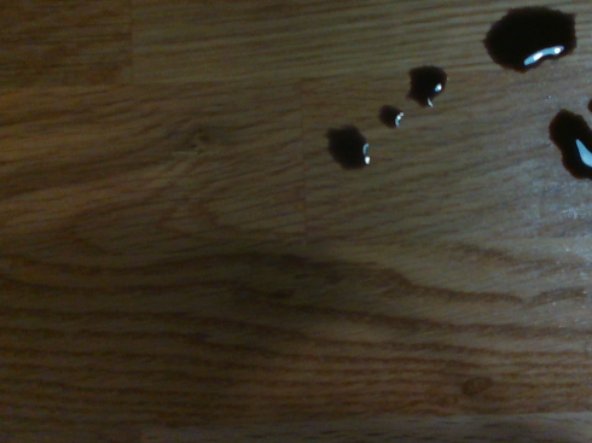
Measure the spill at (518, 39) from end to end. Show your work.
Physical size: about 2.5 cm
Edge pixels: (485, 39), (575, 39)
Size in pixels = 575 - 485 = 90 px
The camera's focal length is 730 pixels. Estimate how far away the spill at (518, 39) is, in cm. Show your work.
Depth = focal length * physical size / size in pixels = 730 * 2.5 / 90 = 20.3 cm
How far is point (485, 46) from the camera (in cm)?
20.8
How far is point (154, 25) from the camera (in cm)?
20.8
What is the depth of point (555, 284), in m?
0.206
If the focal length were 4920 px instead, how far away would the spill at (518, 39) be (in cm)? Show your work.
Depth = focal length * physical size / size in pixels = 4920 * 2.5 / 90 = 136.7 cm
